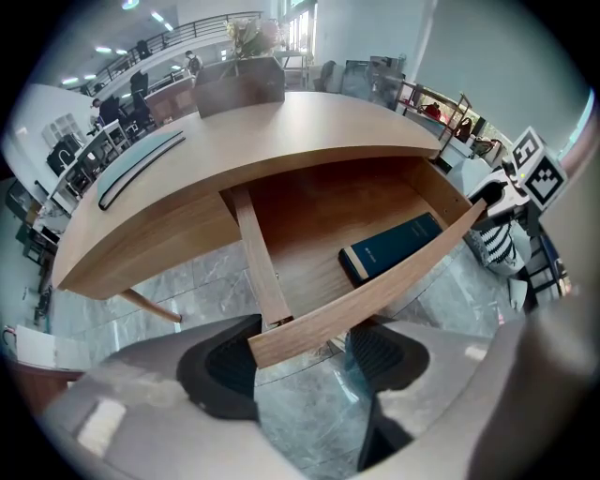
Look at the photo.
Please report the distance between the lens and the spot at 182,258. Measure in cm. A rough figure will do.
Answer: Approximately 18 cm.
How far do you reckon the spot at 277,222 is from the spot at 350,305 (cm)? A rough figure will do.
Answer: Straight line: 10 cm.
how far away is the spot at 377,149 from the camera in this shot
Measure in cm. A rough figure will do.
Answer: 13 cm, roughly.
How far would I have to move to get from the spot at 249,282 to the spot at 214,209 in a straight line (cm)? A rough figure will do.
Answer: Just about 40 cm.
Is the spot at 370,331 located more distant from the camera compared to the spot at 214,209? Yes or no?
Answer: no
